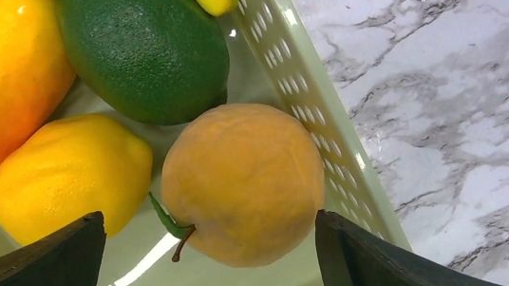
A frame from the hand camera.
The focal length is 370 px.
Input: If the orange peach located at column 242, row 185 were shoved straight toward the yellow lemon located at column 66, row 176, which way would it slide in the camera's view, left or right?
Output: Left.
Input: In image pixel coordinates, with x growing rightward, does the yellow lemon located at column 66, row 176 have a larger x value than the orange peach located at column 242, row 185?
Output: No.
